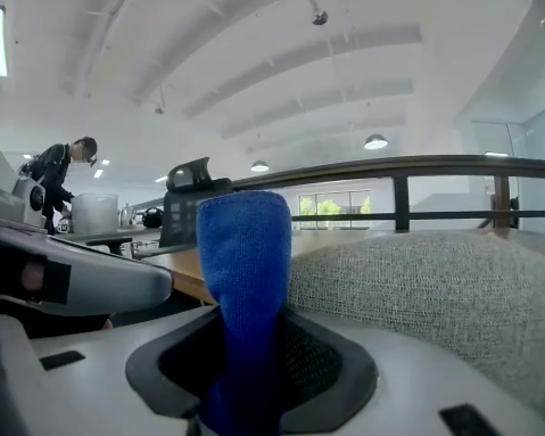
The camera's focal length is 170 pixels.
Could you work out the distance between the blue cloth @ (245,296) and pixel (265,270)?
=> 18 mm.
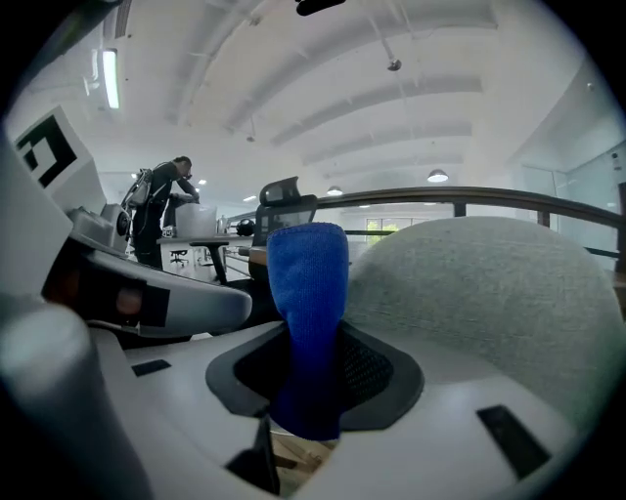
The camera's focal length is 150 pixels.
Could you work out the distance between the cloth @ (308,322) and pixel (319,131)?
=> 4466 mm.
